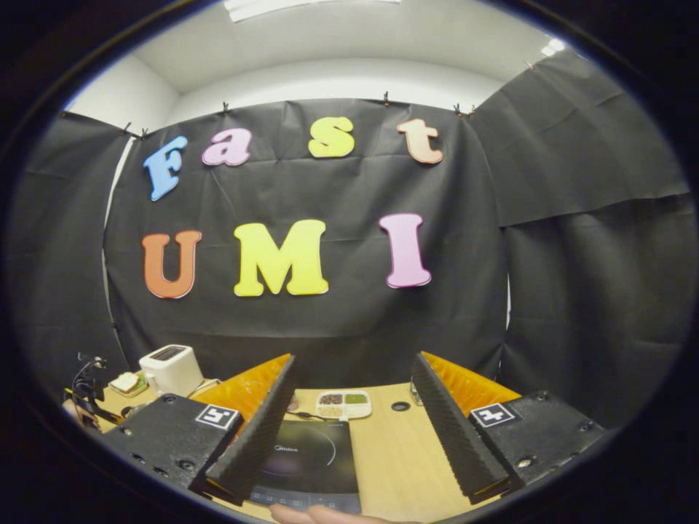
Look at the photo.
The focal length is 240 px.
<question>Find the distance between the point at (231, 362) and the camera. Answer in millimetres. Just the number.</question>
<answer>743</answer>
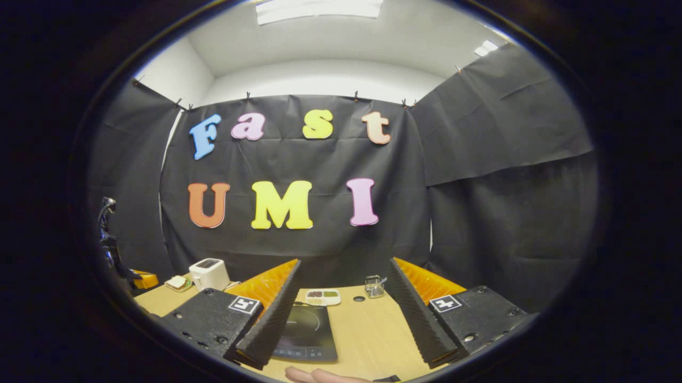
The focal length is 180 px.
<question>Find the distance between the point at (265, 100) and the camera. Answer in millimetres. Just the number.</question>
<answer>950</answer>
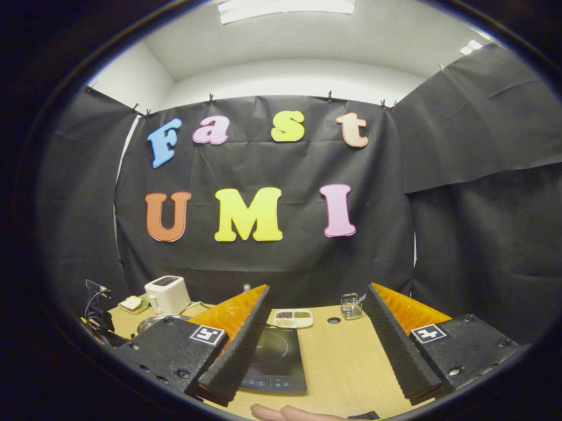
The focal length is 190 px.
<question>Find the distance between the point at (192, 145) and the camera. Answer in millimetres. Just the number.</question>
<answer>985</answer>
